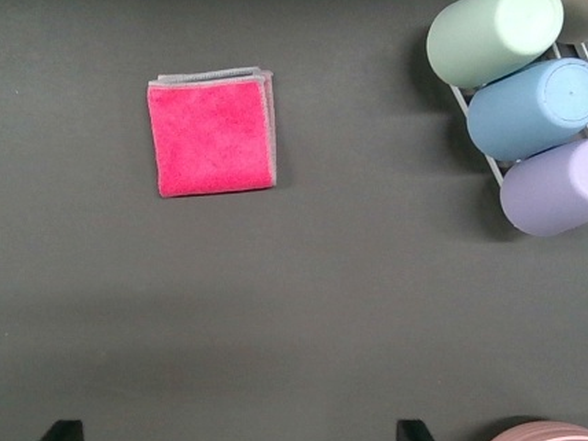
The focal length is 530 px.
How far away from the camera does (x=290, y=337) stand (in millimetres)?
590

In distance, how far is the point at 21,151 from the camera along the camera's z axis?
55.5cm

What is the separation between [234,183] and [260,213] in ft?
0.151

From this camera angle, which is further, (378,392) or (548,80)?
(378,392)

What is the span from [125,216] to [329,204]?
21.9 cm

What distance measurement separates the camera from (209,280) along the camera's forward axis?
0.579 metres

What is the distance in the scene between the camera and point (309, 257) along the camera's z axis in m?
0.578

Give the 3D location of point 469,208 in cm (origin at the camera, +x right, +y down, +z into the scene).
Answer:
(18.5, -1.2, 57.5)

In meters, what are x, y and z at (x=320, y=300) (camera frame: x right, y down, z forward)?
(0.029, 0.088, 0.585)

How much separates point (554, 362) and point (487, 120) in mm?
300

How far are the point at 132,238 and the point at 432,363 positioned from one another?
361 millimetres

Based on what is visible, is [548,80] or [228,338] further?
[228,338]

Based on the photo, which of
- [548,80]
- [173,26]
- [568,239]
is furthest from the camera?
[568,239]

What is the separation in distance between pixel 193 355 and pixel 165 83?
29.6 centimetres

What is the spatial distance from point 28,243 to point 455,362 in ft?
1.619

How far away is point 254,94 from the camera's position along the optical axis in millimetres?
533

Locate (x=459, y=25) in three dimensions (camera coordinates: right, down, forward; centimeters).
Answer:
(13.5, -16.0, 45.2)

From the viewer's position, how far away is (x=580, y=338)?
1.961ft

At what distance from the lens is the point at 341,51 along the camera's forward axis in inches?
21.65

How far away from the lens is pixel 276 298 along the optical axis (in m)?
0.584

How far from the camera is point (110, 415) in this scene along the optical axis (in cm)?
59.8

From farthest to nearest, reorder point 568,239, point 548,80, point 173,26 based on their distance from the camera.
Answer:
point 568,239
point 173,26
point 548,80

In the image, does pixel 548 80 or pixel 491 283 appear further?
pixel 491 283
